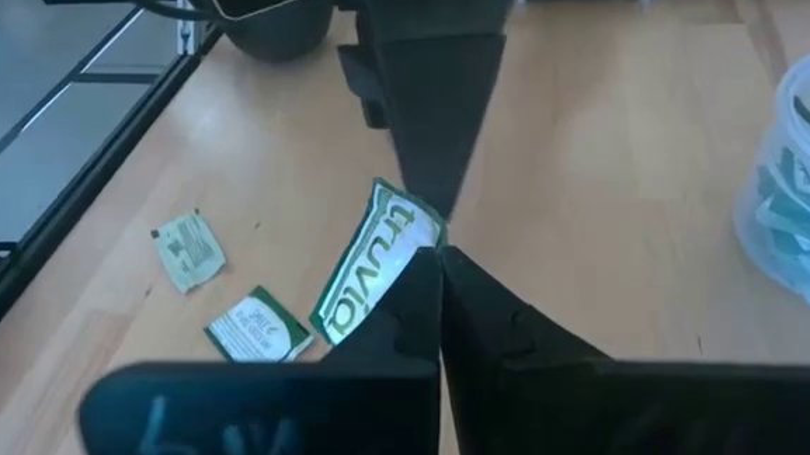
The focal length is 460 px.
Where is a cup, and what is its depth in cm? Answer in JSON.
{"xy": [802, 174], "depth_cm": 18.5}
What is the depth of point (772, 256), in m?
0.221
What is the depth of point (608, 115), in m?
0.317
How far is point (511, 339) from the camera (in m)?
0.065
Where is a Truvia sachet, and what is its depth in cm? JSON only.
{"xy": [371, 267], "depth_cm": 12.6}
